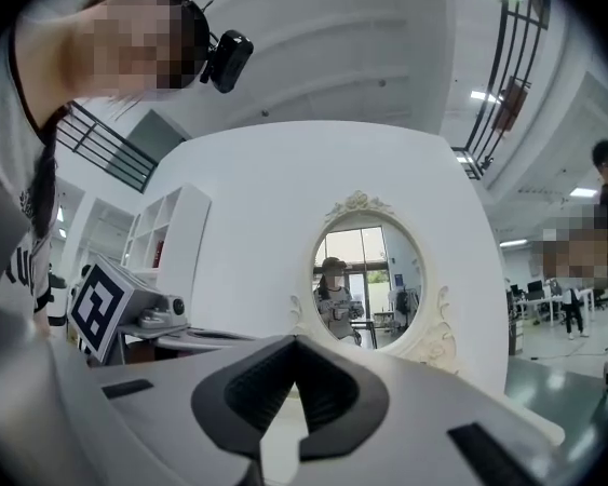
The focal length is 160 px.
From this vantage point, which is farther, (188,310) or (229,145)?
(229,145)

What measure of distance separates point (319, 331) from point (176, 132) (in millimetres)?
5057

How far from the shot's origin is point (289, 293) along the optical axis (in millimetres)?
665

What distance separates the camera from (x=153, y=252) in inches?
34.63

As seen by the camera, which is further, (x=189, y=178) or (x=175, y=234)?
(x=189, y=178)

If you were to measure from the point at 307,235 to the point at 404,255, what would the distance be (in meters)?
0.422

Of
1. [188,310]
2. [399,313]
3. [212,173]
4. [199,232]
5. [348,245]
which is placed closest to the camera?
[399,313]

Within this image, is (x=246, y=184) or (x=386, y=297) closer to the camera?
(x=386, y=297)

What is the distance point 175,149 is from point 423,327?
376.4 centimetres

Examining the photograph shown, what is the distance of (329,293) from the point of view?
0.652 m

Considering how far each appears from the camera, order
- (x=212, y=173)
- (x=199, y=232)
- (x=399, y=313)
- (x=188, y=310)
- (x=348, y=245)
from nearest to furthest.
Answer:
(x=399, y=313) < (x=348, y=245) < (x=188, y=310) < (x=199, y=232) < (x=212, y=173)

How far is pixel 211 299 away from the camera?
2.611ft

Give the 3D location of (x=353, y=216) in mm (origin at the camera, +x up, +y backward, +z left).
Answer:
(118, -706, -220)

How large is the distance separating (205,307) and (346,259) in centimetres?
79.2

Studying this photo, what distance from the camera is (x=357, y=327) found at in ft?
1.886

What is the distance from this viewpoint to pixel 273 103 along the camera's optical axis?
3.385 metres

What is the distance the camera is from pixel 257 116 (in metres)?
3.598

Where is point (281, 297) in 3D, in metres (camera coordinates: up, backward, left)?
(-0.233, -0.670, 0.097)

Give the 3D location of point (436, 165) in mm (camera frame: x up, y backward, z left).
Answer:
(394, -654, -667)

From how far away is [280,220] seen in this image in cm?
81.9

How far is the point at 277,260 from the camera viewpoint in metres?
0.741

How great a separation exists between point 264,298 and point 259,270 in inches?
5.38

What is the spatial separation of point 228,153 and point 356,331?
5.361 ft
